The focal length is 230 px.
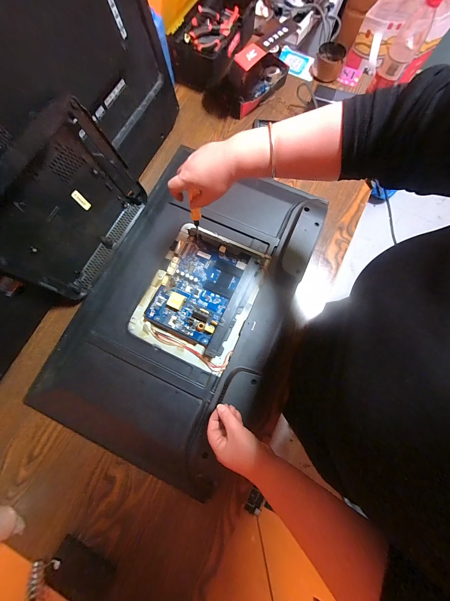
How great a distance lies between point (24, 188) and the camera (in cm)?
38.4

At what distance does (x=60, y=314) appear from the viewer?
50.5 cm

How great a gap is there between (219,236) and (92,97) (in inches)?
13.68

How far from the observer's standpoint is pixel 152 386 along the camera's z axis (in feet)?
1.449

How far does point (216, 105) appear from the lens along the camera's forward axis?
2.061 feet

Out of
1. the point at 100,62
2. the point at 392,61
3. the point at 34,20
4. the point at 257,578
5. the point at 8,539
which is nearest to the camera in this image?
the point at 34,20

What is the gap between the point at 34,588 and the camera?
1.059 feet

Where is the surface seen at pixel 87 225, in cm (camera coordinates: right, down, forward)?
(-29.1, -15.7, 48.7)

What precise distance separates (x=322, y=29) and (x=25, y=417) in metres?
1.373

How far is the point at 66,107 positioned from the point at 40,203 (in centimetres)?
16.2

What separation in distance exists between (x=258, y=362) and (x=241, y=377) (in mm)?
49

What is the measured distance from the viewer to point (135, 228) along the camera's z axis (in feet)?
1.745

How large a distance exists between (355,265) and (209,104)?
41.30 inches

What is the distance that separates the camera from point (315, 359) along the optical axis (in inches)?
18.32

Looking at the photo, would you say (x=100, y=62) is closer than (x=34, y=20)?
No

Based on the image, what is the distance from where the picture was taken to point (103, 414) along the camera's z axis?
1.442 ft

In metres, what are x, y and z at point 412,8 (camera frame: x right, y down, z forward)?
(0.634, -0.988, 0.781)

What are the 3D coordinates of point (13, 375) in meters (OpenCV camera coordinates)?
(-0.427, 0.151, 0.465)

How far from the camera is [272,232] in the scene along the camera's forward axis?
0.533 m

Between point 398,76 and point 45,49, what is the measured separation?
74.0 cm

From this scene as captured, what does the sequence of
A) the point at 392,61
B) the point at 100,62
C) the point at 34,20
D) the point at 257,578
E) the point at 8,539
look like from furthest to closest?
the point at 257,578
the point at 392,61
the point at 100,62
the point at 8,539
the point at 34,20

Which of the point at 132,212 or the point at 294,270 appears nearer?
the point at 294,270
